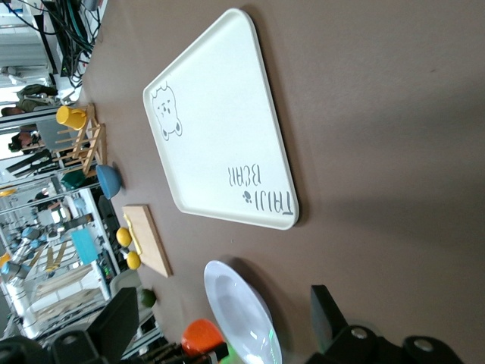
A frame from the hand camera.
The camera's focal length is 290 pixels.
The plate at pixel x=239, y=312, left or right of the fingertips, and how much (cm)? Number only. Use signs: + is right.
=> 0.6
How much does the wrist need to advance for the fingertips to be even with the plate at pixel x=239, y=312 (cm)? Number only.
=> 37.7
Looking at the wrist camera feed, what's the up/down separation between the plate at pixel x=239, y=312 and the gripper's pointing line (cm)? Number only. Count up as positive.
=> -23.6
